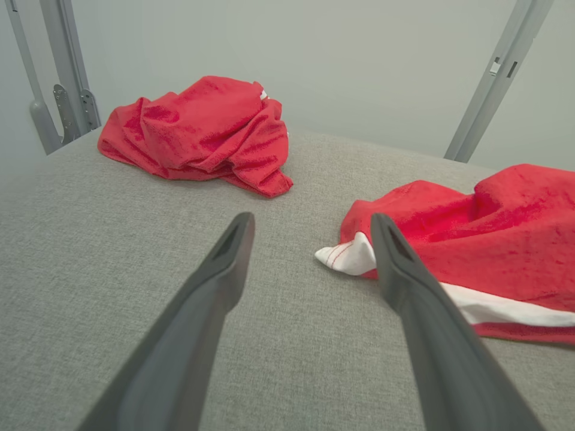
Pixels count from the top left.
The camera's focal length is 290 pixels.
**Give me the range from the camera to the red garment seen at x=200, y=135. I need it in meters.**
~0.26 m.

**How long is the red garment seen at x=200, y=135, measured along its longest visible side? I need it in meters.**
~0.19 m.

